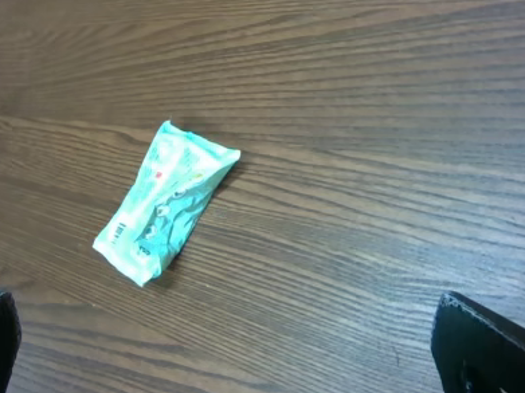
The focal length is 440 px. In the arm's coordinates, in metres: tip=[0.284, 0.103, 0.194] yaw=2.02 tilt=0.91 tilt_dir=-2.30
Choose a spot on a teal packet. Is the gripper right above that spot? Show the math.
Teal packet: pixel (187, 165)
Spot straight below the gripper: (372, 329)
Gap right in the image ≈ -0.118 m
Gap up in the image ≈ 0.116 m
Image right, in the arm's axes = (cos(yaw), sin(yaw)) = (cos(2.02), sin(2.02)) = (-0.434, 0.901)
Image up, in the arm's axes = (-sin(yaw), cos(yaw)) = (-0.901, -0.434)
Move = gap right · image right + gap up · image up = -0.118 · (-0.434, 0.901) + 0.116 · (-0.901, -0.434) = (-0.053, -0.157) m
Target = tip + move = (0.284, 0.103) + (-0.053, -0.157) = (0.231, -0.054) m
Distance to move = √((-0.053)² + (-0.157)²) = 0.166 m
Lined up (within 0.02 m)? 0.166 ≥ 0.02, so no
